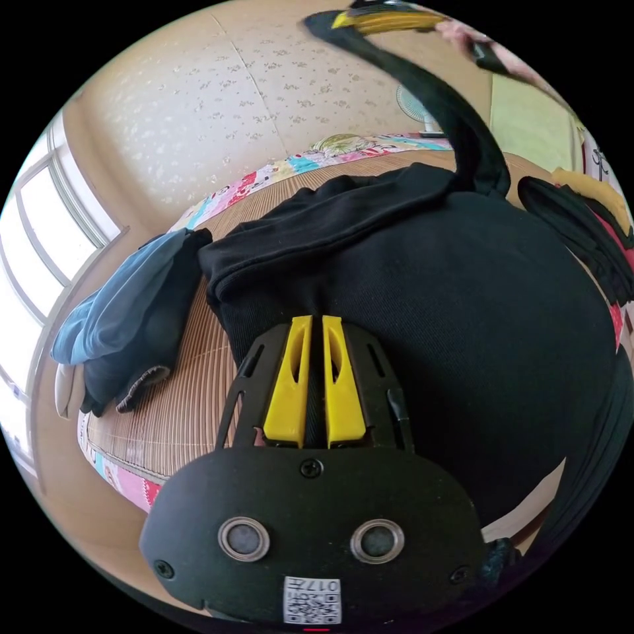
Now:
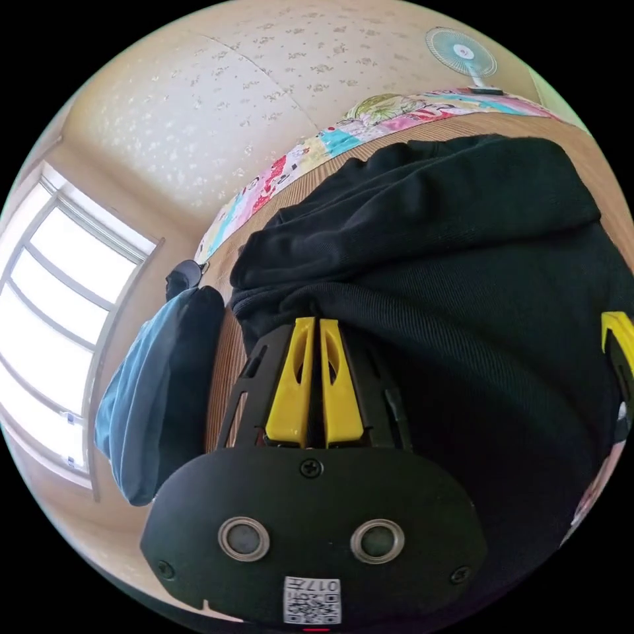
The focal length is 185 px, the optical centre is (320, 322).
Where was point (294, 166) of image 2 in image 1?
[266, 178]
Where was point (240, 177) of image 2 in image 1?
[212, 184]
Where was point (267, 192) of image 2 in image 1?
[242, 193]
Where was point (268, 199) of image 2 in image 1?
[243, 197]
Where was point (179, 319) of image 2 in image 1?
[182, 236]
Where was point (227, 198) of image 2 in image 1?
[196, 200]
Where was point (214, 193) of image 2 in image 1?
[186, 193]
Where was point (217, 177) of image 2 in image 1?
[192, 179]
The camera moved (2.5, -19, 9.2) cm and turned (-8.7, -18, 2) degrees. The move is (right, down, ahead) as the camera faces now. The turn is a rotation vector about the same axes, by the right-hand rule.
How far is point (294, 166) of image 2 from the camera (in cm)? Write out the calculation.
Match in image 1: (266, 178)
Lens distortion: too large to triangulate
Depth by eye ~ 54.0 cm
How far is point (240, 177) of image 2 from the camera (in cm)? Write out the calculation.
Match in image 1: (212, 184)
Lens distortion: too large to triangulate
Depth by eye ~ 98.1 cm
